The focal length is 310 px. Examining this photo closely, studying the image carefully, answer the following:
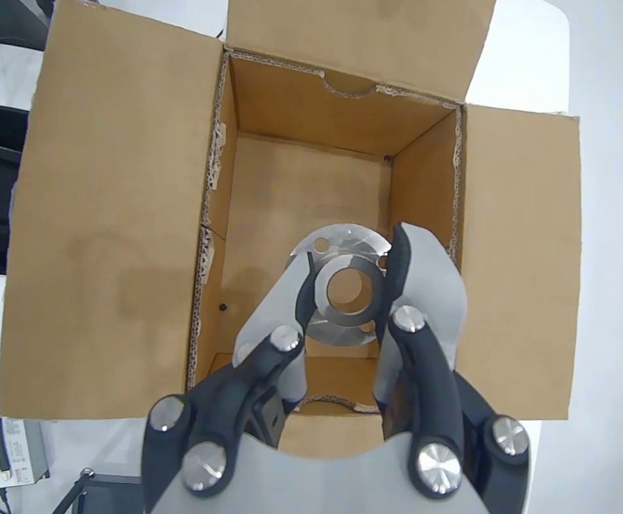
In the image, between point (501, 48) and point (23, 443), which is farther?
point (23, 443)

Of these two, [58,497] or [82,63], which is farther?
[58,497]

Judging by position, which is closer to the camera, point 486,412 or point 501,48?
point 486,412

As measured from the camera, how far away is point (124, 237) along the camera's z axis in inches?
9.09

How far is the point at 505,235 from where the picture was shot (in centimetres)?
29.5

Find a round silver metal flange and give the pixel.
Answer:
(345,247)

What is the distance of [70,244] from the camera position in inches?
8.79

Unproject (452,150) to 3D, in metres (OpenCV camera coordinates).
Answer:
(0.137, -0.105, 0.299)

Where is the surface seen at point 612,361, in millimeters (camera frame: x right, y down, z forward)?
(1444, 508, 1342)

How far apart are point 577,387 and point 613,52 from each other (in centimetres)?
172.8

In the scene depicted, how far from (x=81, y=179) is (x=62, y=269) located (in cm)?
6.5

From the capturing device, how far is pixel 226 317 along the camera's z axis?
16.15 inches

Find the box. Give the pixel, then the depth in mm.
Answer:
(124, 214), 230 mm

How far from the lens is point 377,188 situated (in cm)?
44.2

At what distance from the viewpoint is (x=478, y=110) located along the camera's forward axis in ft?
0.965

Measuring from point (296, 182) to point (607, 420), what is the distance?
1.921m

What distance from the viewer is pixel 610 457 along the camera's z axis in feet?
4.348

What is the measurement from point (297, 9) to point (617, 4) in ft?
7.846

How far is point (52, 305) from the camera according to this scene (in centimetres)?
22.2
